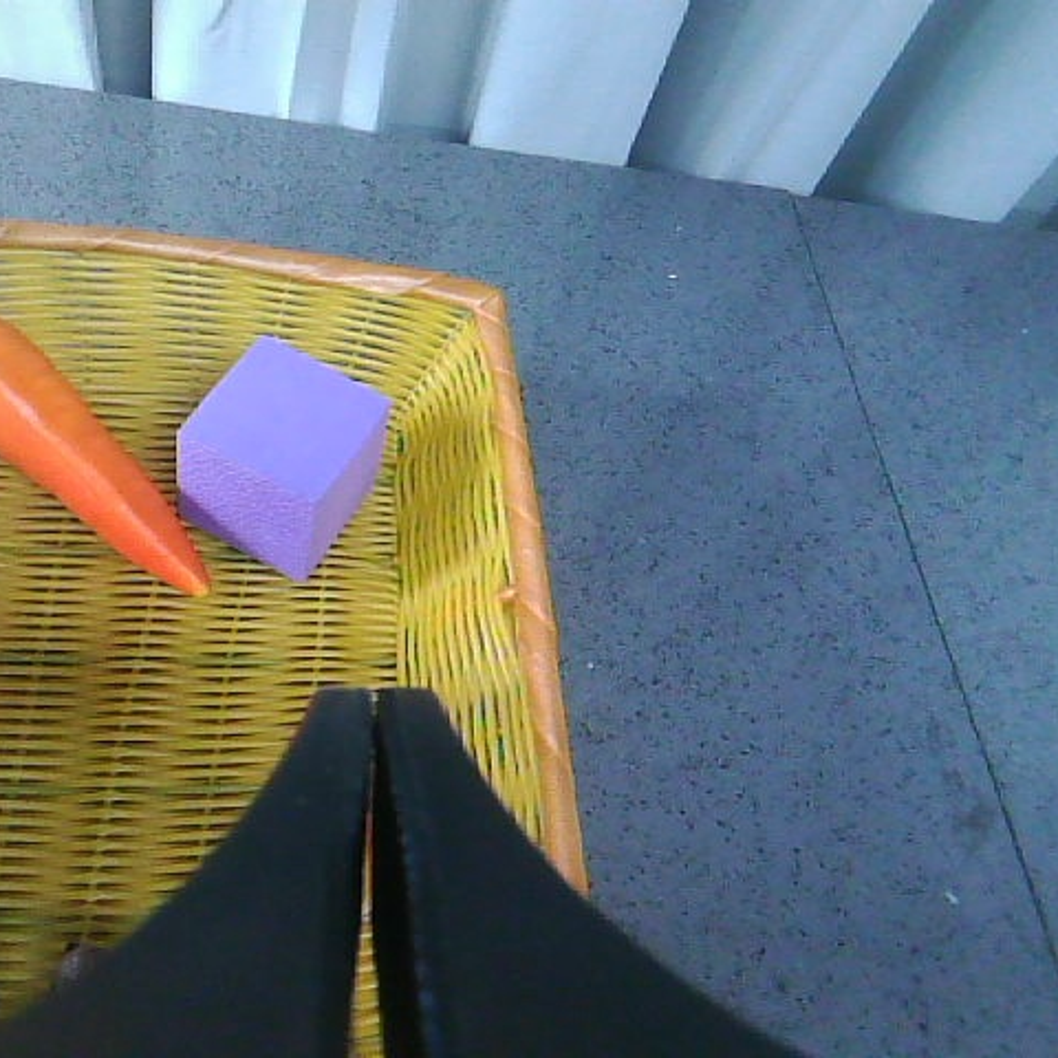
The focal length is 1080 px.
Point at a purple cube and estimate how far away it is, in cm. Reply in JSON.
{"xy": [283, 441], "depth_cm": 39.8}
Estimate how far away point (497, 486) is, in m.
0.42
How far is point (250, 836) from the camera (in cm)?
8.1
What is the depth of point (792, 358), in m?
0.57
